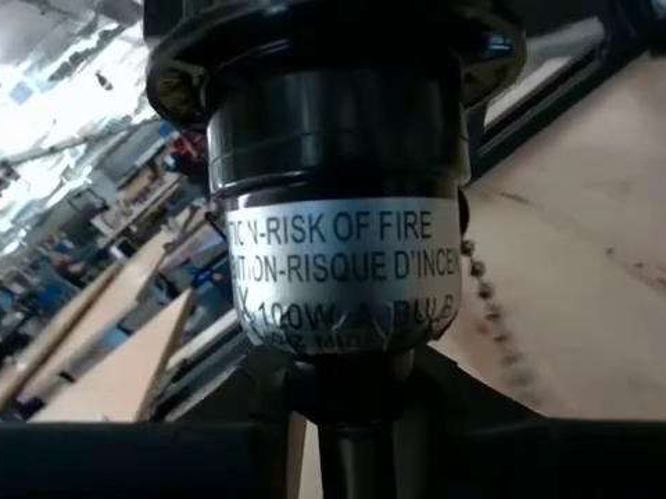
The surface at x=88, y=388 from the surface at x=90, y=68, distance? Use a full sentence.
In the real scene, the surface at x=88, y=388 and the surface at x=90, y=68 are separated by 3.53 m, point to point.
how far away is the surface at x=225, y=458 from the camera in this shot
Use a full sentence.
The distance from the camera to the surface at x=225, y=458 is 0.03 m.
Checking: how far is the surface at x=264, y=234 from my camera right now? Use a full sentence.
The distance between the lens and the surface at x=264, y=234 is 0.07 m.
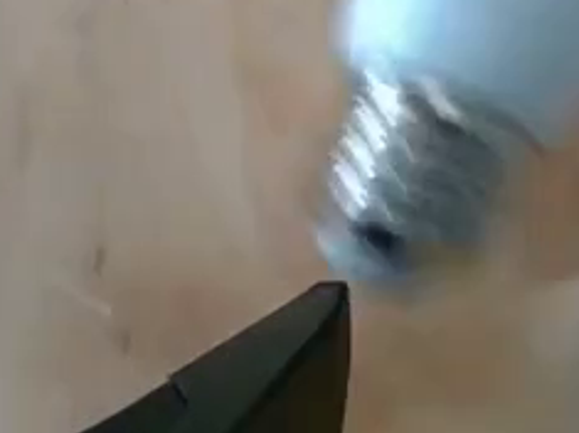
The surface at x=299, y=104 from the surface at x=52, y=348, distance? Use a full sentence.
In the real scene, the surface at x=299, y=104 and the surface at x=52, y=348 are separated by 0.06 m, point to point.
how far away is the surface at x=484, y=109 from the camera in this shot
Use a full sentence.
The distance from the camera to the surface at x=484, y=109 is 0.09 m.
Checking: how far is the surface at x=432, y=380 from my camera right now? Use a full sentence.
The distance between the lens and the surface at x=432, y=380 is 0.12 m.
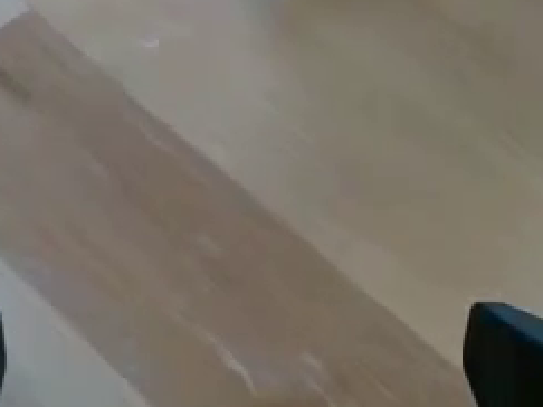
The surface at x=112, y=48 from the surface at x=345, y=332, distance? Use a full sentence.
In the real scene, the surface at x=112, y=48 and the surface at x=345, y=332 are separated by 0.08 m, point to point.
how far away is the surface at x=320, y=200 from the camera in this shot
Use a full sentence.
The distance from the camera to the surface at x=320, y=200 is 0.15 m.
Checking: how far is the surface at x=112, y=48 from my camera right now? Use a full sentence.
The distance between the lens and the surface at x=112, y=48 is 0.16 m.
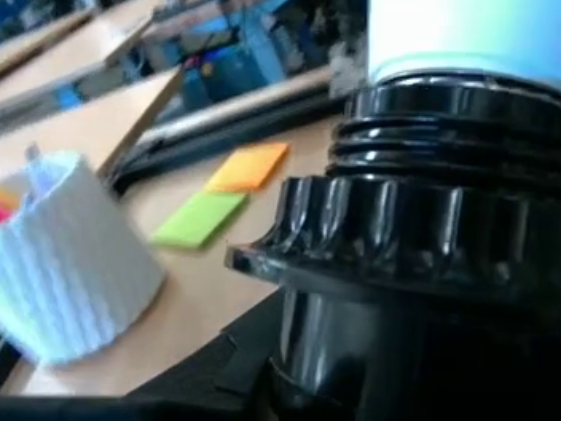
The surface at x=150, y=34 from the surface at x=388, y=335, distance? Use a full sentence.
In the real scene, the surface at x=150, y=34 and the surface at x=388, y=335 are separated by 2.32 m, point to point.
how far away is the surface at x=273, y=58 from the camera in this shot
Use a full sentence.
The distance from the camera to the surface at x=273, y=58 is 2.22 m.
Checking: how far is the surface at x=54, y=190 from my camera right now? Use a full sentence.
The distance between the lens and the surface at x=54, y=190 is 0.37 m.
